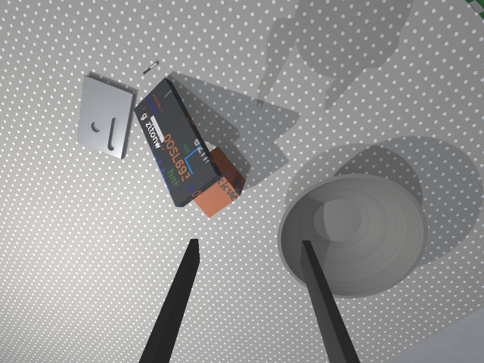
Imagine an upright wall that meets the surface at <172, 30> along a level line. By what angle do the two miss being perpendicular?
0 degrees
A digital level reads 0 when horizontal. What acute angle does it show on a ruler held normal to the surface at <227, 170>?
0 degrees
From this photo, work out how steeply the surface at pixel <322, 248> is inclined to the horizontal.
42 degrees
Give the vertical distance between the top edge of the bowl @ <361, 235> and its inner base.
58 millimetres
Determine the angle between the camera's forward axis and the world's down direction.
20 degrees
